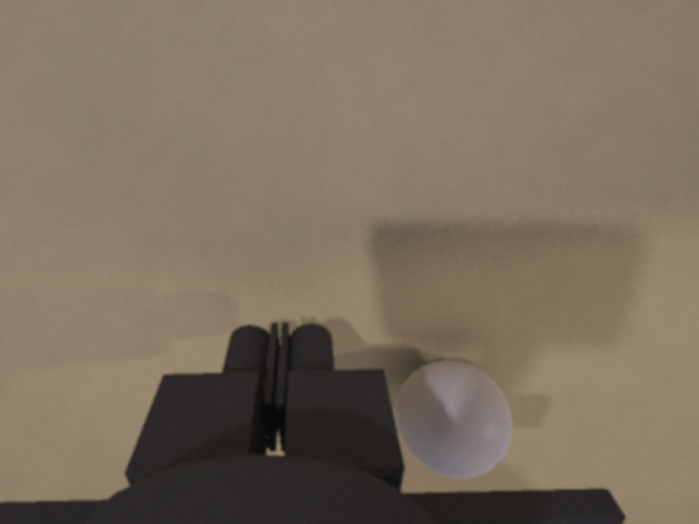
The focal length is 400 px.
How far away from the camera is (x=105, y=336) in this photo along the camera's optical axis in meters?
0.140

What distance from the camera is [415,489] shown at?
0.223 m

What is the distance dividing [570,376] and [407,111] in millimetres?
135

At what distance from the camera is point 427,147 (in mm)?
113

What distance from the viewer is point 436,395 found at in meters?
0.138

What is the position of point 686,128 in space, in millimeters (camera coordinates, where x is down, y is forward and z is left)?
(-36, 118, -90)

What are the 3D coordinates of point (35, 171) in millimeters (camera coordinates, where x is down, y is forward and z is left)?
(-25, 103, 87)

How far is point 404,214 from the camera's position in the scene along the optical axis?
0.124m

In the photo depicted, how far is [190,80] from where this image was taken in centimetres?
9.6

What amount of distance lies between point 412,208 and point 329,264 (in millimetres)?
32

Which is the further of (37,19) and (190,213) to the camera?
(190,213)

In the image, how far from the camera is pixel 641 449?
0.706 feet

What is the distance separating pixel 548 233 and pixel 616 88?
0.043m

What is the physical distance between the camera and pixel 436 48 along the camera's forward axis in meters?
0.099

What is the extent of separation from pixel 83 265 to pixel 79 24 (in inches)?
2.78

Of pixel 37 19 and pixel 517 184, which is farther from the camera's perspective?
pixel 517 184

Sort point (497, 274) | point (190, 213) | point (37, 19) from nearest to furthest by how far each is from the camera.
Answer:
point (37, 19) → point (190, 213) → point (497, 274)
